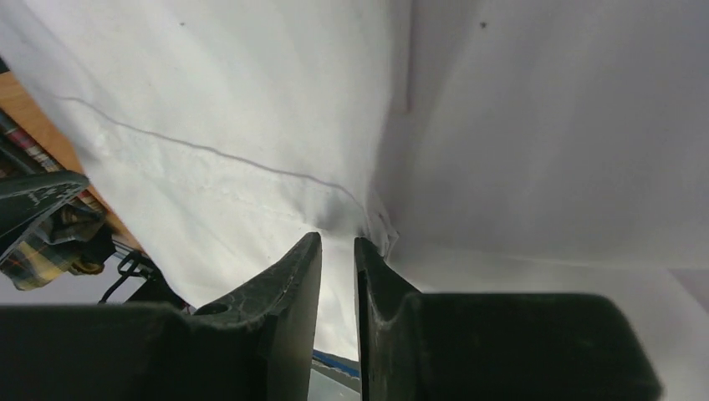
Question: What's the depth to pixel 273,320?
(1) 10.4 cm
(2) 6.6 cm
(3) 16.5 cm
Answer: 2

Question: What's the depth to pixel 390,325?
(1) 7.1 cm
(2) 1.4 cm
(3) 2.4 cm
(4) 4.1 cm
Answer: 4

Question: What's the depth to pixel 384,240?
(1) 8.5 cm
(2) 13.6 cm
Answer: 2

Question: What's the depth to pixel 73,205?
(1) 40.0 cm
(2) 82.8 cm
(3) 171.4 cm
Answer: 1

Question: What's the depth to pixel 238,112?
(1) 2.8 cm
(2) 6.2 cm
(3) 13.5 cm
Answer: 3

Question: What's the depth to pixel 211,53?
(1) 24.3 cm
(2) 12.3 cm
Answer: 2

